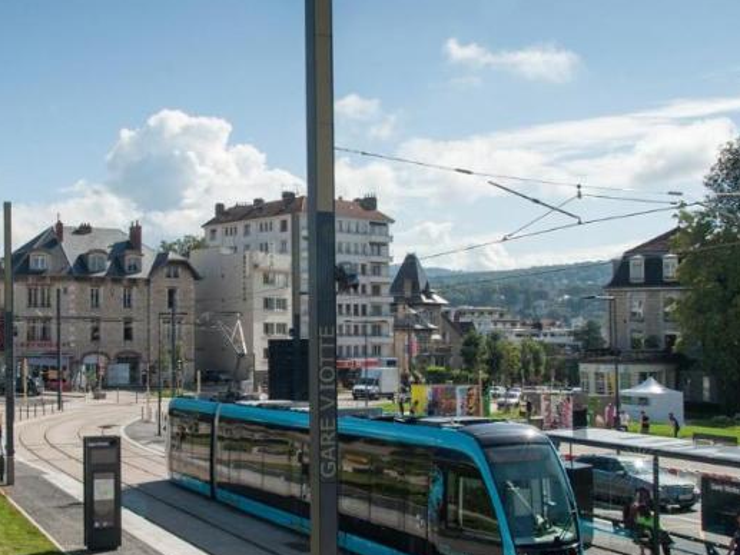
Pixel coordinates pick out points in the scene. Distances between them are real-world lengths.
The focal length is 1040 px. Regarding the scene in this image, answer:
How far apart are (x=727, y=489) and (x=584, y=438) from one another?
368 cm

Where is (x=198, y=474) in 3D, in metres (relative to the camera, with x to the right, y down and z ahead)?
(-4.90, 5.60, 28.90)

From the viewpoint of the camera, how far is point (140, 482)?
1230 inches

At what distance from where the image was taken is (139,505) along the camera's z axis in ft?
86.4

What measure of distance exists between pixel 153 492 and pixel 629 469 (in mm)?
13390

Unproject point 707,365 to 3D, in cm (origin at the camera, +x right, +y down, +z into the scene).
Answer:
(2066, 564, 6748)

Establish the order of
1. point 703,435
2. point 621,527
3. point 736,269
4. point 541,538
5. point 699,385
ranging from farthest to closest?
point 699,385 > point 736,269 > point 703,435 > point 621,527 > point 541,538

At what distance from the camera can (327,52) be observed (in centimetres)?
971

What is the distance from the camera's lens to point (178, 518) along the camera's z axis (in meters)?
24.6

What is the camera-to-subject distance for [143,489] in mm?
29592

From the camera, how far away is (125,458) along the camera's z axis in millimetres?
38173

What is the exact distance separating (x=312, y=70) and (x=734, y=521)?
504 inches

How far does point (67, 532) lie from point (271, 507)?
5180 mm

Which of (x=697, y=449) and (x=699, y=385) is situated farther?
(x=699, y=385)

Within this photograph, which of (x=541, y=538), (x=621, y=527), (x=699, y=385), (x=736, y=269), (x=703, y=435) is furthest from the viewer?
(x=699, y=385)

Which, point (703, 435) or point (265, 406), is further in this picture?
point (703, 435)

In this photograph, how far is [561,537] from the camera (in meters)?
16.9

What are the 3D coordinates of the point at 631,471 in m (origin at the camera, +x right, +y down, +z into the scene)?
(7.19, 5.47, 29.83)

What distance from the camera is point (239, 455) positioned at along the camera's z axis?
26123 mm

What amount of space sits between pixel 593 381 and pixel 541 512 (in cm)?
6046

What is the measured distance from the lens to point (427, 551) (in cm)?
1799

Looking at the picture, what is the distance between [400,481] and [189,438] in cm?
1229

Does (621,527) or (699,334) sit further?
(699,334)
